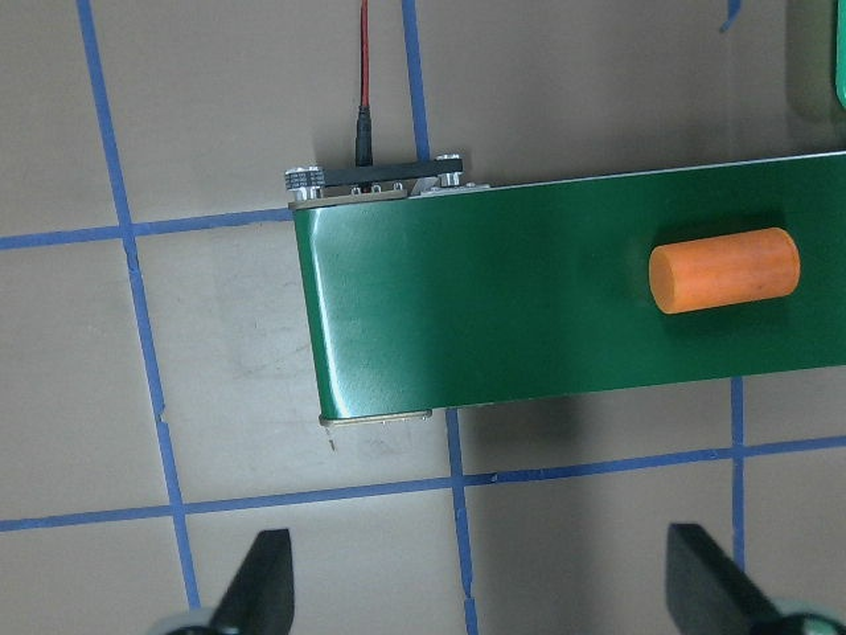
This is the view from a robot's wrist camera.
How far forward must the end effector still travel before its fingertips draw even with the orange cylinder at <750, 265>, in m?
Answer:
The orange cylinder at <750, 265>: 0.238 metres.
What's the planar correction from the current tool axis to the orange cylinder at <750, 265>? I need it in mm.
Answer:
Move the gripper 190 millimetres to the right and 66 millimetres up.
